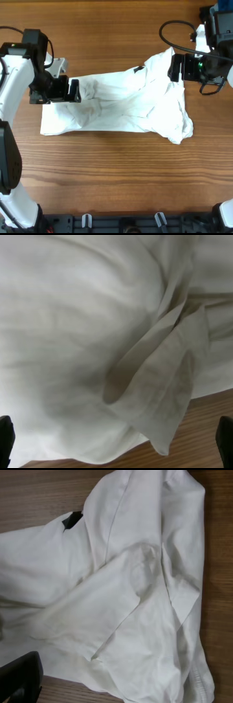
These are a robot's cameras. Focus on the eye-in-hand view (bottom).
From where the picture was taken, the small black tag near (72, 519) is about 24.8 cm away.
From where the picture was taken, pixel (178, 549) is about 21.0 cm away.
The depth of pixel (60, 581) is 28.7 cm.
